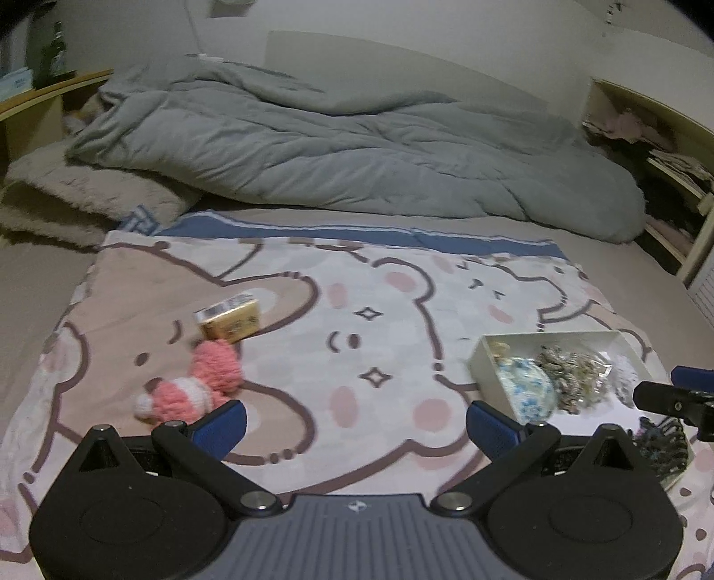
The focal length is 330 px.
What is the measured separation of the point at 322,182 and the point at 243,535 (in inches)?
26.82

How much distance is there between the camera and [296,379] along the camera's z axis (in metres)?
0.357

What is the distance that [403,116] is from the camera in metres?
0.868

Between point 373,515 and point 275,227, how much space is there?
1.858 feet

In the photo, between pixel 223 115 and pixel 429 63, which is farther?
pixel 429 63

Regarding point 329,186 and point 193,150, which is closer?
point 193,150

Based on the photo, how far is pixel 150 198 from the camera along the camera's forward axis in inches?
19.75

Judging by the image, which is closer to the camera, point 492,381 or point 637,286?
point 492,381

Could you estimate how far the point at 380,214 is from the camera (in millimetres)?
711

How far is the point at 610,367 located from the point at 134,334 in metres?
0.649

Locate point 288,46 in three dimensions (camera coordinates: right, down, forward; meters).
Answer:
(-0.223, -0.925, 0.793)

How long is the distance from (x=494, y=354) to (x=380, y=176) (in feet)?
1.558

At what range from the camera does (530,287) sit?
567mm

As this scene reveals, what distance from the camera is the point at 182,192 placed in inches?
22.52

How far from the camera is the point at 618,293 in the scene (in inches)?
26.02

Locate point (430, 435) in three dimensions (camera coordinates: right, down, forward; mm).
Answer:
(76, 113, 326)

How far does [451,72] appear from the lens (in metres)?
0.938

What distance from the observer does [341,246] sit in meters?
0.529

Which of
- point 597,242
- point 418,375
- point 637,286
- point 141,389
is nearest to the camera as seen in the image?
point 141,389

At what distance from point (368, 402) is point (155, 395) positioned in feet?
0.712

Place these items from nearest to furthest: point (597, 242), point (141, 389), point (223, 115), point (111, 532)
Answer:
point (111, 532) → point (141, 389) → point (223, 115) → point (597, 242)

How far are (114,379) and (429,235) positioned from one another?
0.599m

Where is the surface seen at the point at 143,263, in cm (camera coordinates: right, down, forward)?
(-31.2, -9.2, 41.2)
